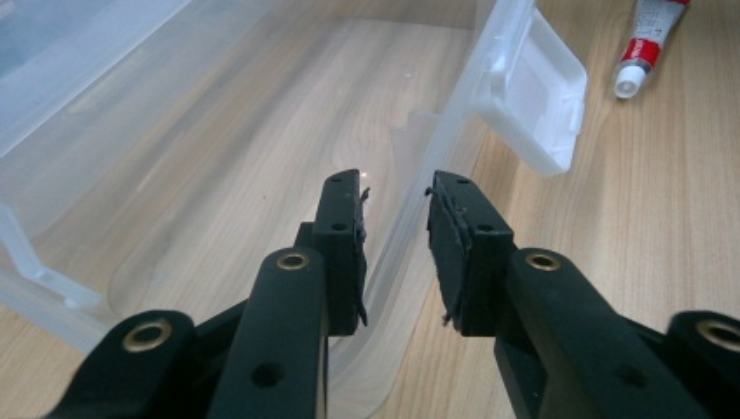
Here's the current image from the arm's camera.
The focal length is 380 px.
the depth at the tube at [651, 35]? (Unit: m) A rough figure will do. Roughly 0.25 meters.
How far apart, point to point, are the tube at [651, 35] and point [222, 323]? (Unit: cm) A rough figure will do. I'd say 31 centimeters.
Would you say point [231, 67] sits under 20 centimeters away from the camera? No.
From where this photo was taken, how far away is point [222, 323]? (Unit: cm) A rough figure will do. Roughly 7 centimeters.
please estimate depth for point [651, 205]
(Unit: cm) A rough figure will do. I'd estimate 20 centimeters.
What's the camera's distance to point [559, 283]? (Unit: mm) That's 68 millimeters.
